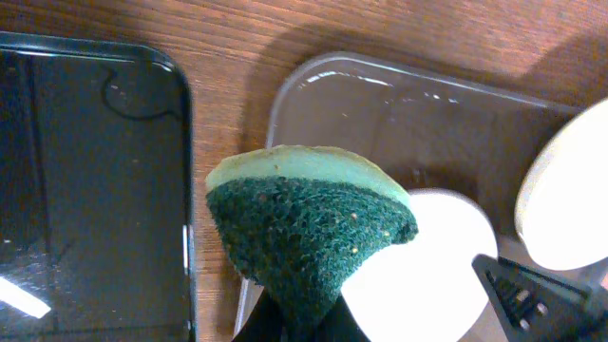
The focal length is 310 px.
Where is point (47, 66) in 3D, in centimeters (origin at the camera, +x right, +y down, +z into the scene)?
(-14.5, -5.9, 17.2)

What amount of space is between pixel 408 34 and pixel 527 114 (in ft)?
0.451

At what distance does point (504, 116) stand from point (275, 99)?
200 mm

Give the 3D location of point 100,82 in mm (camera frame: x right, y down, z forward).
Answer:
(-121, -53, 181)

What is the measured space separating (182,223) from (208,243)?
26 mm

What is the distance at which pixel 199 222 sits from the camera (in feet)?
0.743

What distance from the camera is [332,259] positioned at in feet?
0.237

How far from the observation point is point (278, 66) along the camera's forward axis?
0.206 m

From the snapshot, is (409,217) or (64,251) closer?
(409,217)

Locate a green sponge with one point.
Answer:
(313, 218)

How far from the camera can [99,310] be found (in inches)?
8.89

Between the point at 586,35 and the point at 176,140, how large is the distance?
13.53 inches

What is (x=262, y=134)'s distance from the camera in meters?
0.217

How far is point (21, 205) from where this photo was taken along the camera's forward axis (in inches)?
7.53

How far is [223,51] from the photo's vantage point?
195 millimetres

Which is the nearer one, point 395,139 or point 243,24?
point 243,24

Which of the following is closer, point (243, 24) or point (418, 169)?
point (243, 24)

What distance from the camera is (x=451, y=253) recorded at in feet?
0.931
